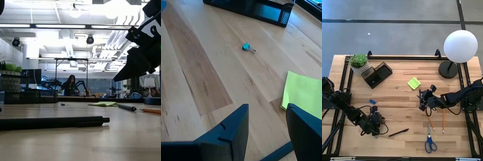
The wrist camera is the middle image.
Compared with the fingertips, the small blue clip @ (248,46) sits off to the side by 2.4 centimeters to the left.
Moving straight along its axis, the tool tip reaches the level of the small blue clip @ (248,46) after 18.4 centimeters.
